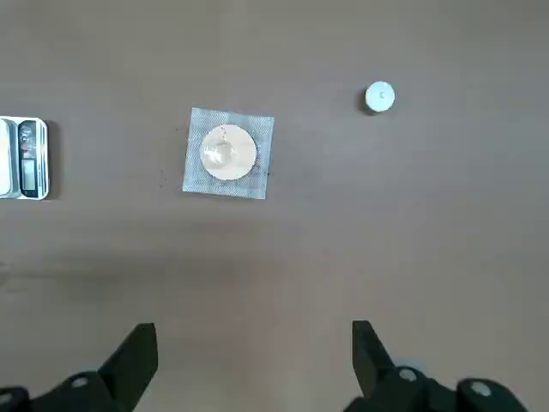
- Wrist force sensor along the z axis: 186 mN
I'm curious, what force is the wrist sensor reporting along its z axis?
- The wrist sensor is reporting 186 mN along its z axis.
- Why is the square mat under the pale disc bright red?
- The square under the disc isn't red; it's a bluish grey.
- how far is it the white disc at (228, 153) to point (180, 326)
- ~14.9 inches.
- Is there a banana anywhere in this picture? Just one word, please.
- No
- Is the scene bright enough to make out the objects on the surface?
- Yes, the soft, even lighting makes the objects easy to make out.
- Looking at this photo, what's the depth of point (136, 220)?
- ~25.1 inches.
